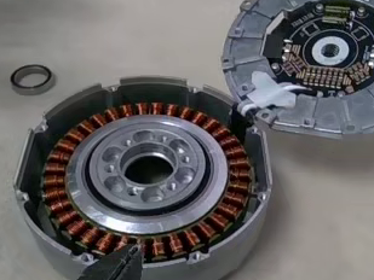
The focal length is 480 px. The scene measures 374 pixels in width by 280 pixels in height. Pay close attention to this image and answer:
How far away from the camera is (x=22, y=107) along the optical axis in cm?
23.4

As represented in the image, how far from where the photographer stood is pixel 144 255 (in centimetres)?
15.5

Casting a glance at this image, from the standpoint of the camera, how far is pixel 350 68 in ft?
0.63

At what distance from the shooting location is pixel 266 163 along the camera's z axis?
0.557 feet

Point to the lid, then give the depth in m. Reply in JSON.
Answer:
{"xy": [334, 53], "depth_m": 0.197}

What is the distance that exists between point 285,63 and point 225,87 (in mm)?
41

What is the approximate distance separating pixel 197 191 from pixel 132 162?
29 millimetres

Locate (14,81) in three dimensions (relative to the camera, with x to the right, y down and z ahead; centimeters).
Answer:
(-8.2, -2.8, 24.5)

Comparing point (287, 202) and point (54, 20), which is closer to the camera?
point (287, 202)

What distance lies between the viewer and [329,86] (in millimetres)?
190

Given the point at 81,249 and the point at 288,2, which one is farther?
the point at 288,2

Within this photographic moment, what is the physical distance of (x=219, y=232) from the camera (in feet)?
0.53

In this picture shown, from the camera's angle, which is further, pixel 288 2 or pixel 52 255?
pixel 288 2

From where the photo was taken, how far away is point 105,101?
8.02 inches

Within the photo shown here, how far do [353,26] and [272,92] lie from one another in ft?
0.16

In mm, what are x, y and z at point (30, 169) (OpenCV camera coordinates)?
(-55, 11, 178)

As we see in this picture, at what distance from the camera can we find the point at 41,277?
0.572 feet

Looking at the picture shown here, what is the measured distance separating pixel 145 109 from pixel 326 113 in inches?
2.80

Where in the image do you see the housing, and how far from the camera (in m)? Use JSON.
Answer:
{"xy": [147, 186], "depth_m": 0.168}
